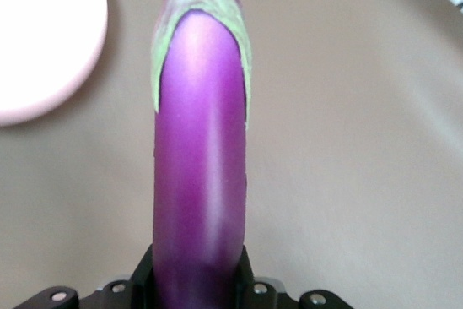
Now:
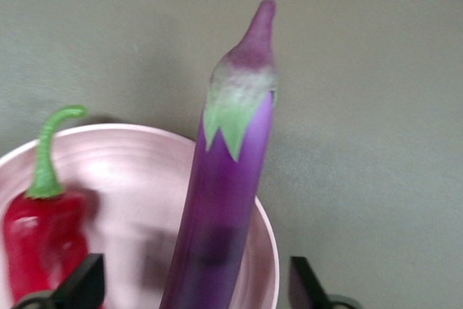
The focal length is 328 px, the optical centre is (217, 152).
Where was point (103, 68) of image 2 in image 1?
out of view
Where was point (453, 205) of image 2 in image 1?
[282, 91]
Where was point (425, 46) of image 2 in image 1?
out of view
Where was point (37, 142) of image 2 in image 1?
out of view
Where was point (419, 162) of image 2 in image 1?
[261, 42]
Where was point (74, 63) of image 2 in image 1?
out of view
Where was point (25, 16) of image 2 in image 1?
out of view
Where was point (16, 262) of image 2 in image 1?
out of view
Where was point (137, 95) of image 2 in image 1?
out of view
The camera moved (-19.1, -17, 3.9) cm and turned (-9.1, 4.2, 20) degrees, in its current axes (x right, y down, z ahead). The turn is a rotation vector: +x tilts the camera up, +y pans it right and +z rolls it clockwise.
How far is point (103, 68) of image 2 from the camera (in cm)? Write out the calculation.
Same point in image 1: out of view, so can't triangulate
Depth ≈ 20.0 cm
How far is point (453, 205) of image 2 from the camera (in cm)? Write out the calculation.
Same point in image 1: (282, 91)
Lens distortion: small
Without the rotation = (282, 91) rotated by (9.1, -4.2, -20) degrees = (225, 21)
Shift in x = 225 − 453 = -228 px
Pixels from centre = 225 − 217 = 8 px
Depth = (focal length × move right − pixels from centre × move ahead) / shift = (328 × (-19.1) − 8 × 3.9) / (-228) = (-6264.8 − 31.2) / (-228) = -6296 / (-228) = 27.6 cm
